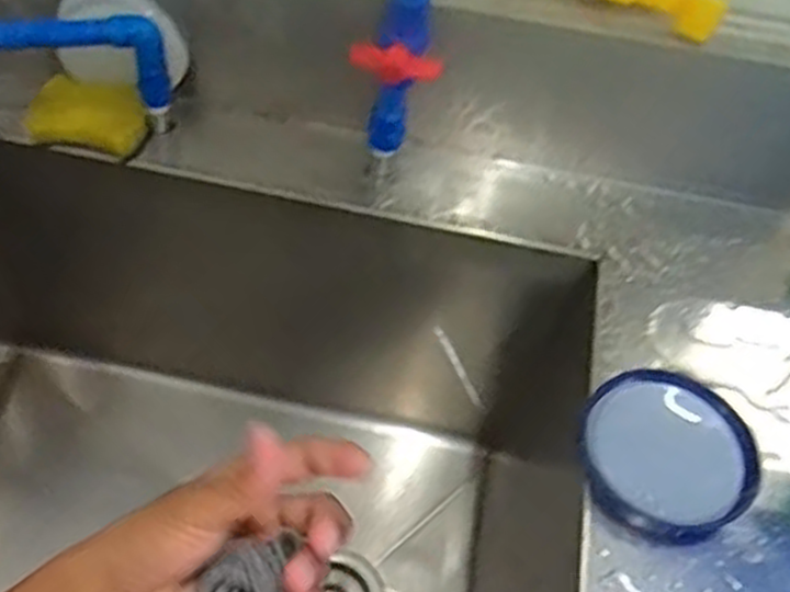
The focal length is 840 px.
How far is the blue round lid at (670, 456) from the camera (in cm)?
60.2
